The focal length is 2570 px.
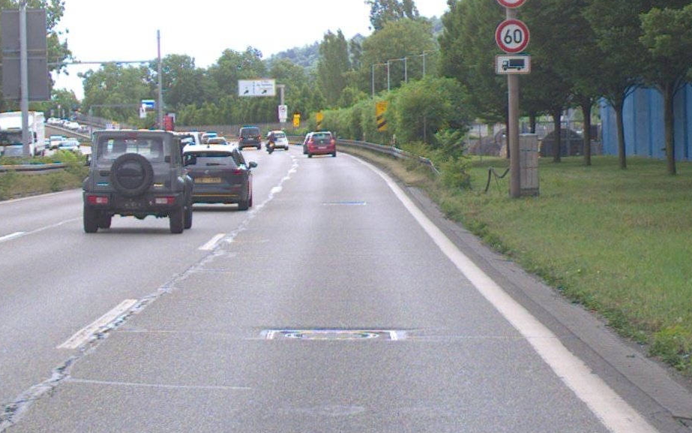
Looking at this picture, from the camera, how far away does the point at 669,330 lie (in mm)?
20281

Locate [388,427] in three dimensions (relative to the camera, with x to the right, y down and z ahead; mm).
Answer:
(230, 1115, 13722)

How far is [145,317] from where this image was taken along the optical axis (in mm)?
22330

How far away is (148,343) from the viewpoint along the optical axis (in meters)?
19.3

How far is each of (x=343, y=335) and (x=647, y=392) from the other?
4.99 m

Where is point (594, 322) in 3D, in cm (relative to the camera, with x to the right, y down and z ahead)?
(215, 90, 2220)

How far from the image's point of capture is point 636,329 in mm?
21226

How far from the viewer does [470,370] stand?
56.7ft

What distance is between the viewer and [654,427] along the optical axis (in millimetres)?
13876

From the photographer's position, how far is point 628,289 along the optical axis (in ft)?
82.7

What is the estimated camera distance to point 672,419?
14.4 metres

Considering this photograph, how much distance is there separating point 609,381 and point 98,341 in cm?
445

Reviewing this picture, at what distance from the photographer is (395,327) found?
21.3 metres

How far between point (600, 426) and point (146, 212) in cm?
2771

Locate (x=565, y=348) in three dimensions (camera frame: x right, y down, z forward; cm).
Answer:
(164, 98, 1921)
